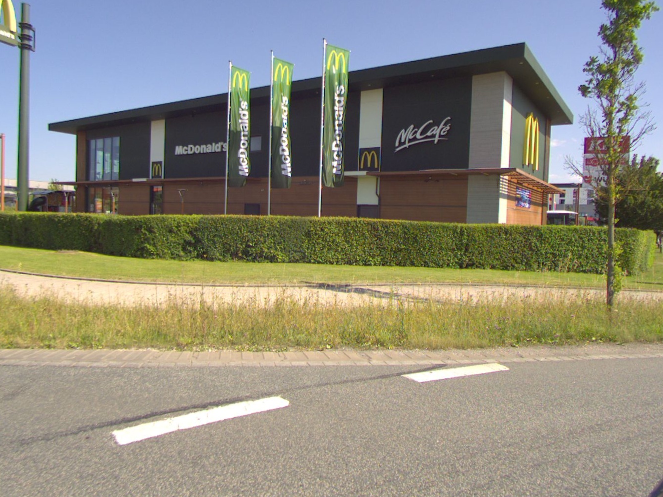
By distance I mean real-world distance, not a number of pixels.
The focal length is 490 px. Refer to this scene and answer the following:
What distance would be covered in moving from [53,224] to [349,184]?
15.7 metres

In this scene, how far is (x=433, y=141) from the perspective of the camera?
1014 inches

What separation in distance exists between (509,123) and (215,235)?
52.5ft

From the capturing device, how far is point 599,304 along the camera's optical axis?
360 inches

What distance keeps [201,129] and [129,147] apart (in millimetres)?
8588

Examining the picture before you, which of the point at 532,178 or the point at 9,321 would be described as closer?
the point at 9,321

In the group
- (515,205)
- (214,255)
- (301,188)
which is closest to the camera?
(214,255)

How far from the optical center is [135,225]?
16621mm

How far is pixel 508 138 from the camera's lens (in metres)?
24.6

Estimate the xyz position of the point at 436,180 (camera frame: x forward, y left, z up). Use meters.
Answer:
(25.76, -5.34, 3.39)

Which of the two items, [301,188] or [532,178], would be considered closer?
[532,178]

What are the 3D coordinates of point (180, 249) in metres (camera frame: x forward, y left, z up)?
(16.52, 5.20, -0.04)

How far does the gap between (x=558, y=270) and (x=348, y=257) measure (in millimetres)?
7447

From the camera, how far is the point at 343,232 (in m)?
17.0

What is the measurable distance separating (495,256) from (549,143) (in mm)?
19198

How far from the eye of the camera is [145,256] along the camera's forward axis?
54.4 ft

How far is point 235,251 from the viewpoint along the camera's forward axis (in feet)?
55.3

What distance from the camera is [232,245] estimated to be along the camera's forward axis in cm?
1662

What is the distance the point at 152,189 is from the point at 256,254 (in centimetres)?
2491

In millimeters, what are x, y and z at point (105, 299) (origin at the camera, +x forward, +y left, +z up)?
(7809, 3728, -815)

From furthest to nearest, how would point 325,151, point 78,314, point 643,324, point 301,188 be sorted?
point 301,188
point 325,151
point 643,324
point 78,314

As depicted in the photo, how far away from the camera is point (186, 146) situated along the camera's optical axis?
35282mm
